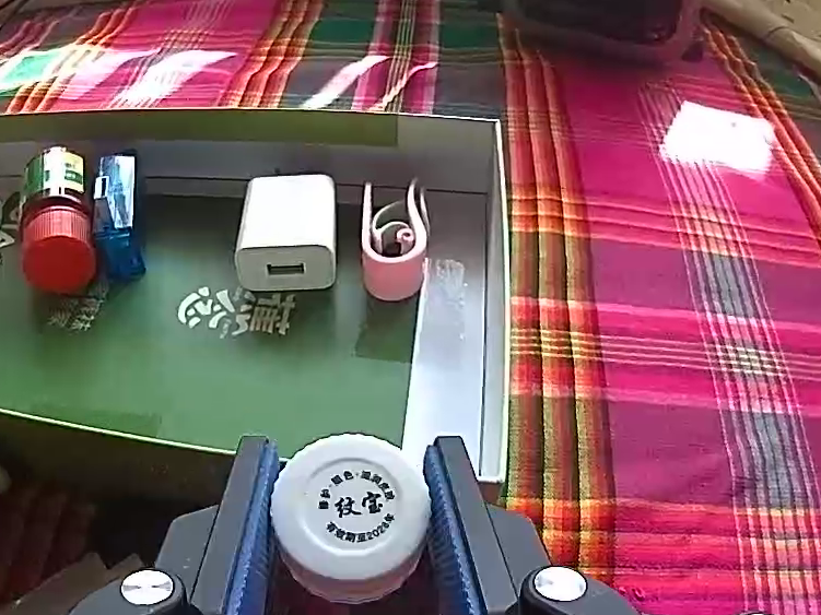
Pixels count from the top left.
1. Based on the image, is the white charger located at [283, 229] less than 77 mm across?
Yes.
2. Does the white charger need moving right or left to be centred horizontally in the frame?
right
